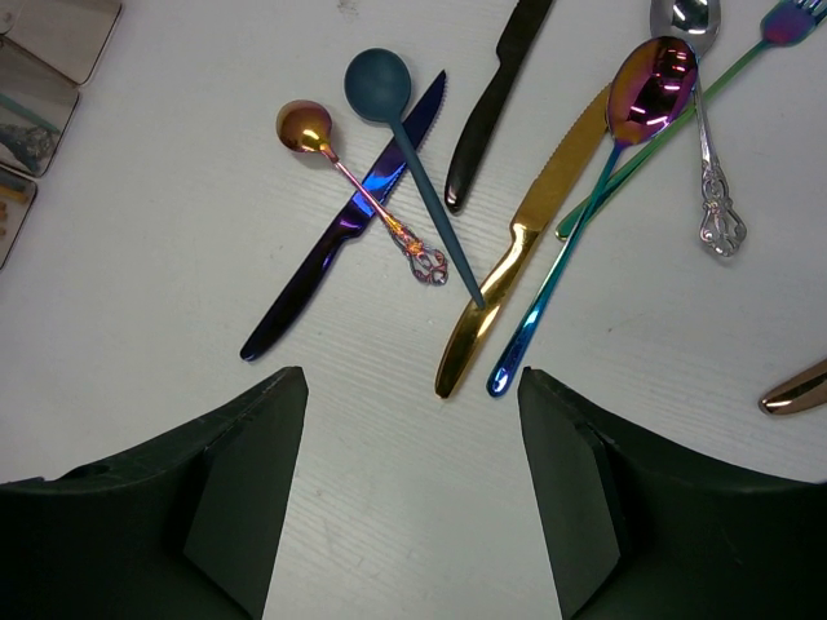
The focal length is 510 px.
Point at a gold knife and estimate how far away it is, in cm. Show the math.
Location: (549, 190)
Edge pixels: (435, 385), (609, 90)
Span in pixels = √((609 − 435)² + (385 − 90)²) = 342 px
Physical span ≈ 19.0 cm
Distance = focal length × physical span / span in pixels = 510 × 19.0 / 342 = 28.3 cm
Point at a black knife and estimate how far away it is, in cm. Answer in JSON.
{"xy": [492, 109], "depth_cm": 29.5}
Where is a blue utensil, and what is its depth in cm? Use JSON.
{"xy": [377, 78], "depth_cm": 30.5}
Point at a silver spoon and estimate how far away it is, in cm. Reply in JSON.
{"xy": [693, 29], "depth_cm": 26.5}
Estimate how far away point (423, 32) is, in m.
0.32
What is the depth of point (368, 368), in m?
0.29
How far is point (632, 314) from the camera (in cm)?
26.2
